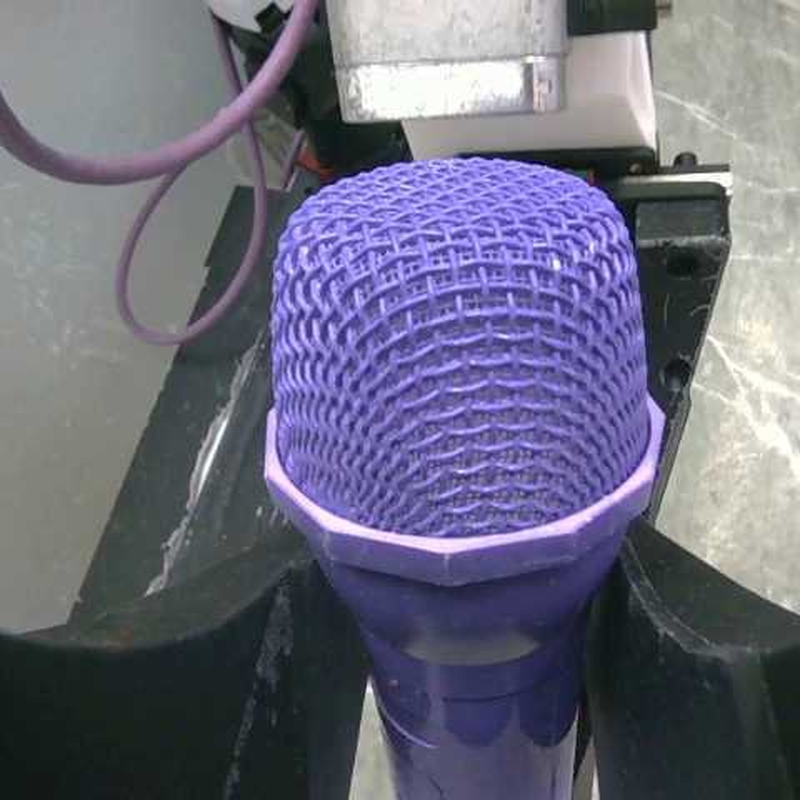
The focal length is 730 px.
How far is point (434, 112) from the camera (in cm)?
12.9
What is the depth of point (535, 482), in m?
0.08
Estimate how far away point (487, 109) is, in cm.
12.9
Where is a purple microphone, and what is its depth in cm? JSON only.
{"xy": [465, 420], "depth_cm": 7.9}
